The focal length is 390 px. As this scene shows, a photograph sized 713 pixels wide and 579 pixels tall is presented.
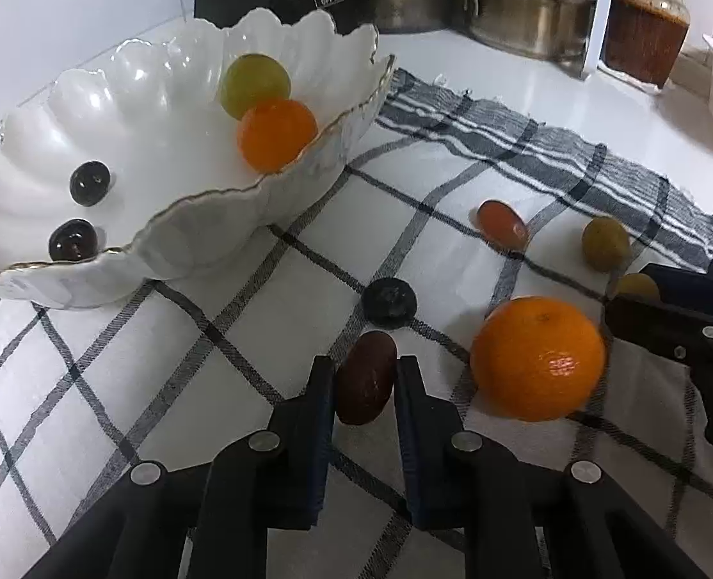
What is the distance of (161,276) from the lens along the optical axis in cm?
13.4

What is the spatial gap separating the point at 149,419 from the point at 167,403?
0.41 inches

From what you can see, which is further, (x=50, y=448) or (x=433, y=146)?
(x=433, y=146)

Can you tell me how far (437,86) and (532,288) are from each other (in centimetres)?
20.0

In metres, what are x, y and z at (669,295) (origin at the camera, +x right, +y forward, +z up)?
(0.129, 0.125, -0.005)

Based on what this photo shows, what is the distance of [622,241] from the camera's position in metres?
0.158

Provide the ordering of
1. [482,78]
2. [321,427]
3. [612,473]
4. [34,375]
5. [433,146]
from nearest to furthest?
[321,427] → [612,473] → [34,375] → [433,146] → [482,78]

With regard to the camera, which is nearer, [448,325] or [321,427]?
[321,427]

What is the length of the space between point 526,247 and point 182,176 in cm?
20.1

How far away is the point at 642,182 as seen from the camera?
205mm

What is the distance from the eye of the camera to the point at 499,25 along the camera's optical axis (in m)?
0.337

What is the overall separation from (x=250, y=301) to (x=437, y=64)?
0.298 meters

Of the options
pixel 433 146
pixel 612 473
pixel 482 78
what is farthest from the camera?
pixel 482 78

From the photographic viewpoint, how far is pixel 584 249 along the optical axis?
0.556 ft

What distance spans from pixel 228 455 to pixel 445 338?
104 mm

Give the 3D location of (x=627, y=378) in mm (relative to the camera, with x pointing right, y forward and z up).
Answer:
(114, 135, -39)

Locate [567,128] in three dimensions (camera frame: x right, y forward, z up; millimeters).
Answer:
(163, 254, 122)

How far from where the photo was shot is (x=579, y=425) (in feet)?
0.416

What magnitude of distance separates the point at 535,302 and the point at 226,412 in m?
0.119

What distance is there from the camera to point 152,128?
0.845 ft

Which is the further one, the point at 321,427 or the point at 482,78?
the point at 482,78

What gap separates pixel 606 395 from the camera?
5.21 inches

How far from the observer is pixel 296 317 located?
0.163 m
